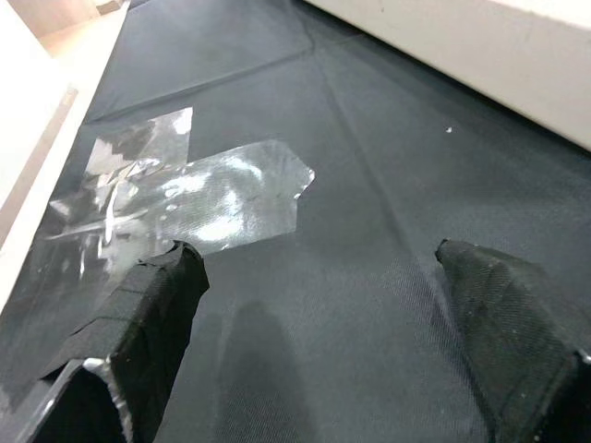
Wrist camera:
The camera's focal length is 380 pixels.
1. If I'm looking through this camera, how far away is the point at (251, 204)? Roughly is fine.
~157 mm
2. Pick the farther one: the point at (219, 177) or the point at (551, 33).
the point at (219, 177)
3. How far back from the point at (137, 338) is the point at (142, 17) along the optical axis? Roughly is fine.
~278 mm
4. How far from the camera would you say the point at (551, 70) is? Roughly is fine.
~129 mm
5. Estimate the distance from the camera to the point at (72, 161). Roughly is fine.
~219 mm
